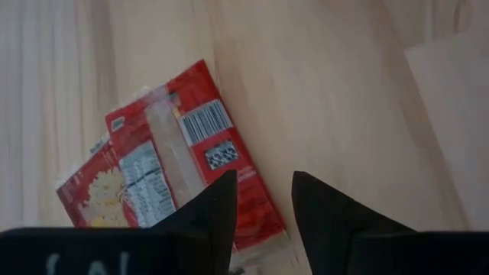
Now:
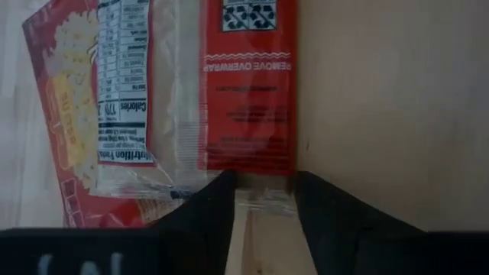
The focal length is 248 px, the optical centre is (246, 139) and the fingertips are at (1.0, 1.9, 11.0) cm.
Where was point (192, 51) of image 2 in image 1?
[198, 185]
